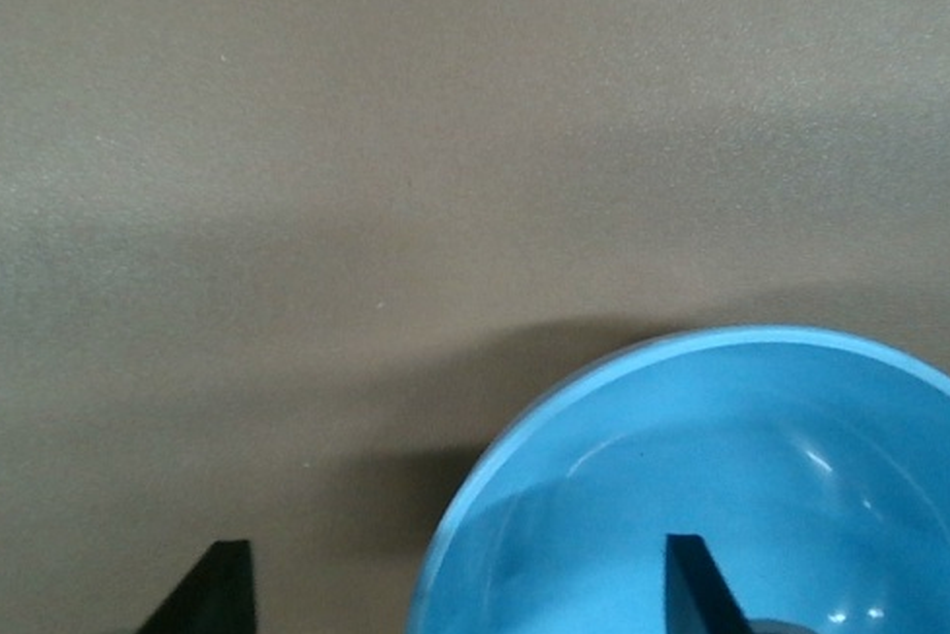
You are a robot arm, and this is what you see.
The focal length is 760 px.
[request] By how much should the gripper move forward to bring its tips level with the blue bowl @ (814, 500)? Round it.
[reply] 3 centimeters
[request] left or right for the blue bowl @ (814, 500)
[reply] right
